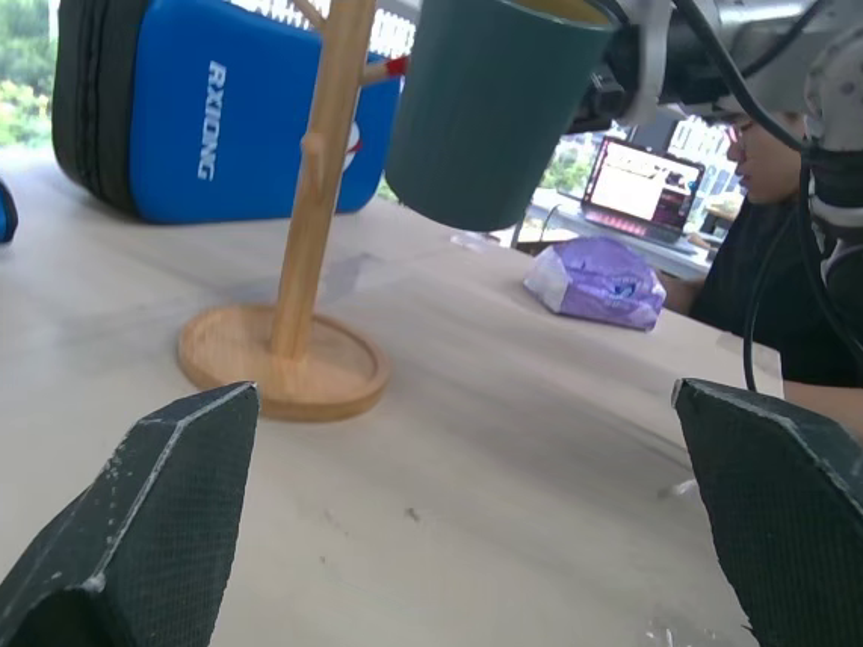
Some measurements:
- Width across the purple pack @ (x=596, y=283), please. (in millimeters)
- 83 millimeters
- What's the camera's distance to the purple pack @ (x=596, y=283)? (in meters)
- 0.574 meters
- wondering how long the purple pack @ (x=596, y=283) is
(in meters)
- 0.136 meters
